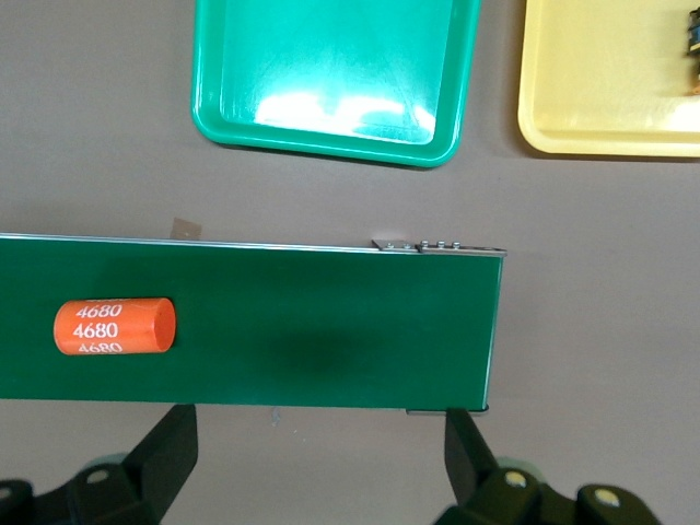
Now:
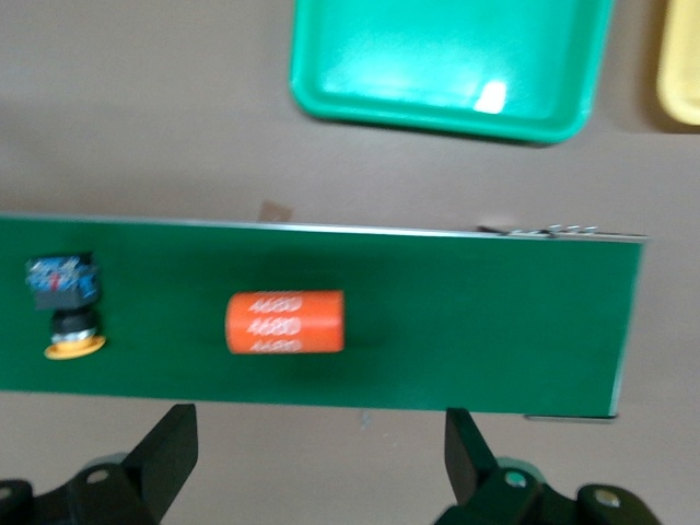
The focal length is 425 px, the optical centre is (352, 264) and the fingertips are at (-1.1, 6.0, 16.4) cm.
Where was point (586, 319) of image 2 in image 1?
[456, 324]
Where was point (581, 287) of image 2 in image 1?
[449, 295]
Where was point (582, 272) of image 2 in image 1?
[449, 282]
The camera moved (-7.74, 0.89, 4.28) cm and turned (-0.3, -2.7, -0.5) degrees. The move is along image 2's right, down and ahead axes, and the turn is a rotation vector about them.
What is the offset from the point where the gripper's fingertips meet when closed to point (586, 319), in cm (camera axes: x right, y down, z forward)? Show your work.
Match in image 1: (456, 324)
Lens distortion: small
With the camera's turn undone = (456, 324) rotated by (0.3, 2.7, 0.5) degrees = (477, 323)
Disparity in x = 477 - 586 = -109 px
Pixels from centre = 477 - 352 = 125 px
Depth = (focal length · move right - pixels from centre · move ahead) / disparity = (425 · (-7.74) - 125 · 4.28) / (-109) = (-3289.5 - 535) / (-109) = -3824.5 / (-109) = 35.1 cm
Right of the camera ≈ 19.6 cm
Down from the camera ≈ 4.6 cm
From the fingertips = (right, down, depth) - fingertips = (19.6, 4.6, 35.1) - (-1.1, 6.0, 16.4) = (20.7, -1.4, 18.7) cm
Between the fingers? no
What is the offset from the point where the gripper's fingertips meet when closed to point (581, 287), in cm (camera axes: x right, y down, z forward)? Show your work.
Match in image 1: (449, 295)
Lens distortion: small
With the camera's turn undone = (449, 295) rotated by (0.3, 2.7, 0.5) degrees = (470, 294)
Disparity in x = 470 - 581 = -111 px
Pixels from centre = 470 - 352 = 118 px
Depth = (focal length · move right - pixels from centre · move ahead) / disparity = (425 · (-7.74) - 118 · 4.28) / (-111) = (-3289.5 - 505.04) / (-111) = -3794.54 / (-111) = 34.2 cm
Right of the camera ≈ 18.6 cm
Down from the camera ≈ 1.9 cm
From the fingertips = (right, down, depth) - fingertips = (18.6, 1.9, 34.2) - (-1.1, 6.0, 16.4) = (19.7, -4.1, 17.8) cm
Between the fingers? no
